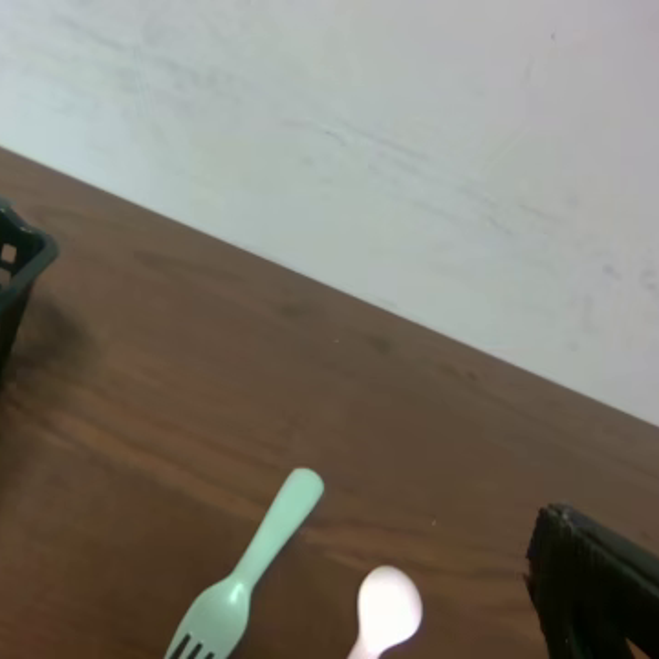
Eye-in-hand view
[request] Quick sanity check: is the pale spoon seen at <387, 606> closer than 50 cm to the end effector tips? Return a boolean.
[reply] true
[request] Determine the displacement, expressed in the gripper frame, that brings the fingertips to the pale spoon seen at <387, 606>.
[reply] right: 7.3 cm; down: 19.0 cm; forward: 14.9 cm
